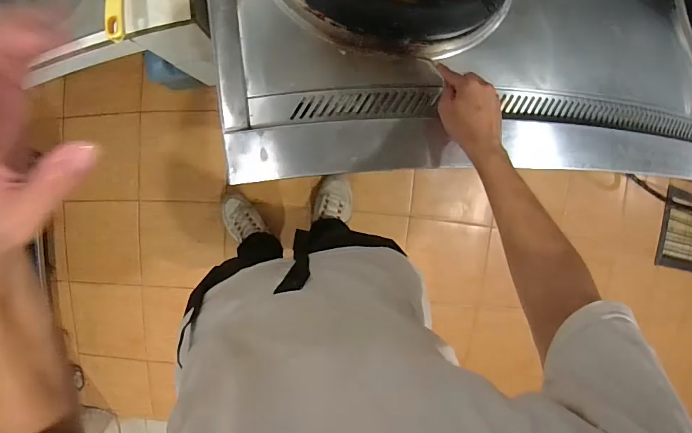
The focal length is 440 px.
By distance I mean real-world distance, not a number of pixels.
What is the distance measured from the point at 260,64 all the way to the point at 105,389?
1478 millimetres

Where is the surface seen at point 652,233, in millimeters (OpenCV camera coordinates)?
(1305, -10, 1539)

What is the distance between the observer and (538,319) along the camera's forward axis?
1.408 feet

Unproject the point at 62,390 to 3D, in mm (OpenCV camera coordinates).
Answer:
(-233, 134, 284)

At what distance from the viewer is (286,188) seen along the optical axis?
1.431m

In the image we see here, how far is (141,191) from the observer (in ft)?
4.490

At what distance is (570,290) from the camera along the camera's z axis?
16.13 inches

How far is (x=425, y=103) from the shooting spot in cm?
66.6

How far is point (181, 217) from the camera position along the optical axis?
1379 mm

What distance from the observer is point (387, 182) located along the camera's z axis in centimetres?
145.1

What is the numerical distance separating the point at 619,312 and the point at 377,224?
44.17 inches

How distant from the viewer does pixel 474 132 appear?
20.53 inches

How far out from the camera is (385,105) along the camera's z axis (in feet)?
2.139

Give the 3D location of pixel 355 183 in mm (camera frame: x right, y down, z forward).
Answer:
(32, -107, 1406)
